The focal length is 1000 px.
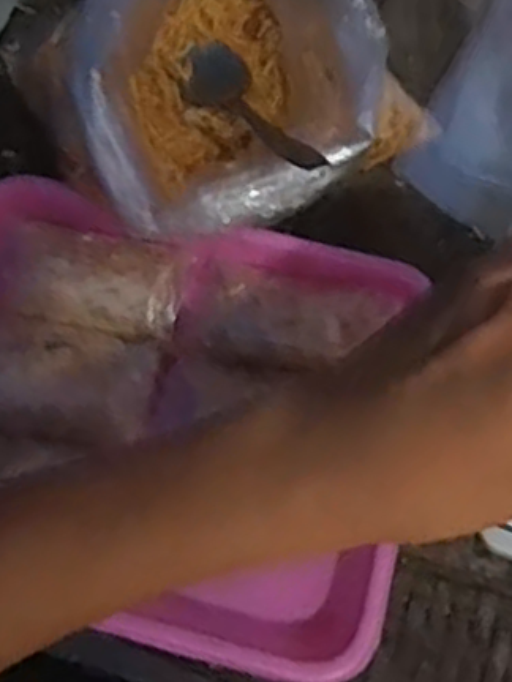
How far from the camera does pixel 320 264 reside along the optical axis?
0.451m

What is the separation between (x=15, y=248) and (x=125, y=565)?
0.626 ft

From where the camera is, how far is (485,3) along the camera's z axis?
1.723ft

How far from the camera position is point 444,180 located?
19.41 inches

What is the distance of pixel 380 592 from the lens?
1.336ft

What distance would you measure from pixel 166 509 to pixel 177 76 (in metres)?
0.265

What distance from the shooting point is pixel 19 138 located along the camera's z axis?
508mm

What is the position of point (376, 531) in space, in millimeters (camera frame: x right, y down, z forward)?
(35, 54, 297)

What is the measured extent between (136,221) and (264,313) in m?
0.071

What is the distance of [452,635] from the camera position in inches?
17.11

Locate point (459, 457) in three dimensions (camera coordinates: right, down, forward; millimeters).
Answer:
(56, 31, 278)

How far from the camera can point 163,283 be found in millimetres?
456

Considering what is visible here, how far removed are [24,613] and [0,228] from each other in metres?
0.196

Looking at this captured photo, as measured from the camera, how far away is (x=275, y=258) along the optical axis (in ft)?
1.486

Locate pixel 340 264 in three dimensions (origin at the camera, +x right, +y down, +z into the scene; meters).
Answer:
(0.038, -0.035, 0.451)

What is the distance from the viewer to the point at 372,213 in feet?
1.606

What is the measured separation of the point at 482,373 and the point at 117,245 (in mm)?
229
